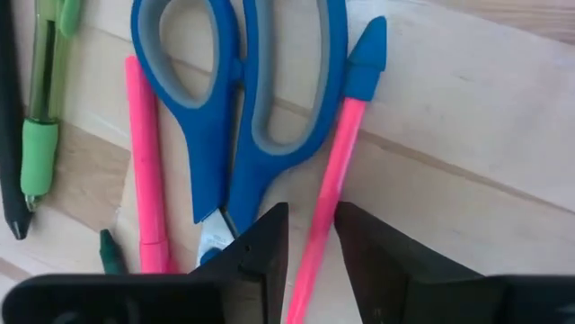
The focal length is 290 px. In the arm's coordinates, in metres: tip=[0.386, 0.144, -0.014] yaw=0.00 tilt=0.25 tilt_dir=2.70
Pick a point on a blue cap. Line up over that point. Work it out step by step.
Blue cap: at (368, 58)
Where the gripper would land: (316, 213)
Error right in the image: about 0.016 m
Error up in the image: about 0.054 m
Image right, in the arm's axes = (cos(yaw), sin(yaw)) = (cos(0.00), sin(0.00)) = (1.000, 0.000)
Image up, in the arm's axes = (-sin(yaw), cos(yaw)) = (0.000, 1.000)
Move = error right * image right + error up * image up = 0.016 * (1.000, 0.000) + 0.054 * (0.000, 1.000) = (0.016, 0.054) m
Target = tip + move = (0.386, 0.144) + (0.016, 0.054) = (0.402, 0.198) m
Length of the move = sqrt(0.016^2 + 0.054^2) = 0.056 m
Lined up before moving (within 0.02 m)? 0.056 >= 0.02, so no
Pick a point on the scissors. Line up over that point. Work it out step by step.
Scissors: at (226, 193)
Where the gripper would land: (316, 213)
Error right in the image: about -0.033 m
Error up in the image: about 0.007 m
Image right, in the arm's axes = (cos(yaw), sin(yaw)) = (cos(0.00), sin(0.00)) = (1.000, 0.000)
Image up, in the arm's axes = (-sin(yaw), cos(yaw)) = (0.000, 1.000)
Move = error right * image right + error up * image up = -0.033 * (1.000, 0.000) + 0.007 * (0.000, 1.000) = (-0.033, 0.007) m
Target = tip + move = (0.386, 0.144) + (-0.033, 0.007) = (0.353, 0.151) m
Length of the move = sqrt((-0.033)^2 + 0.007^2) = 0.034 m
Lined up before moving (within 0.02 m)? 0.034 >= 0.02, so no
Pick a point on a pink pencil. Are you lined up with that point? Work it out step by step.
Pink pencil: at (154, 247)
Where the gripper would land: (316, 213)
Error right in the image: about -0.064 m
Error up in the image: about -0.017 m
Image right, in the arm's axes = (cos(yaw), sin(yaw)) = (cos(0.00), sin(0.00)) = (1.000, 0.000)
Image up, in the arm's axes = (-sin(yaw), cos(yaw)) = (0.000, 1.000)
Move = error right * image right + error up * image up = -0.064 * (1.000, 0.000) + (-0.017) * (0.000, 1.000) = (-0.064, -0.017) m
Target = tip + move = (0.386, 0.144) + (-0.064, -0.017) = (0.322, 0.127) m
Length of the move = sqrt((-0.064)^2 + (-0.017)^2) = 0.066 m
Lined up (within 0.02 m)? 0.066 >= 0.02, so no
